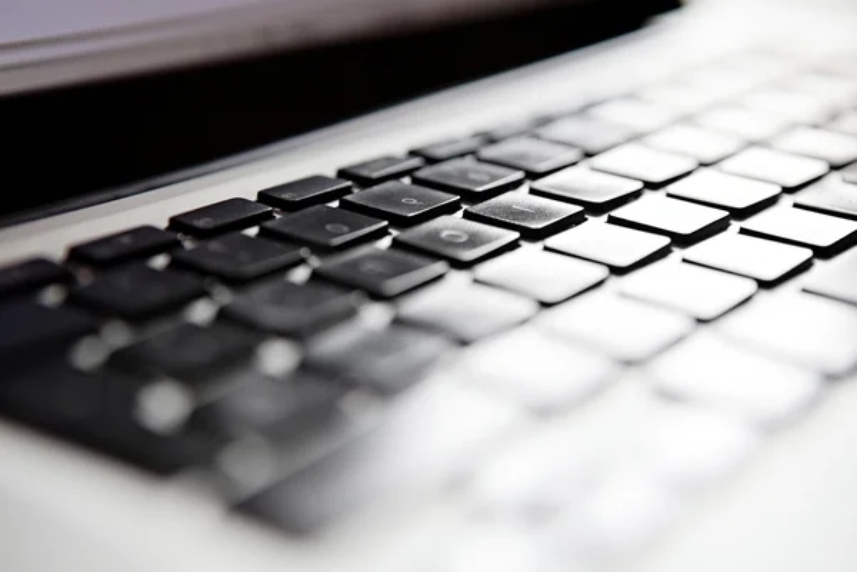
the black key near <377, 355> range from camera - 15 centimeters.
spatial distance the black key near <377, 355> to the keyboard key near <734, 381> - 4 centimeters.
